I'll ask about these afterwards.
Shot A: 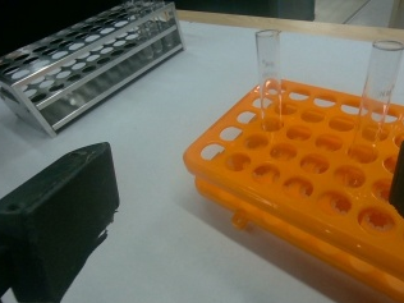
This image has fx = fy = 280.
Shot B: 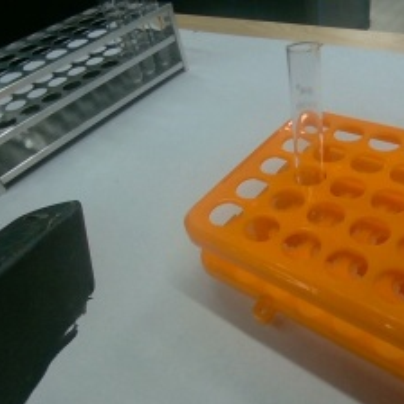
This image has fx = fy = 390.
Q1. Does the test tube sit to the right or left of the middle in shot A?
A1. right

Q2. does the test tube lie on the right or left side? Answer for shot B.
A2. right

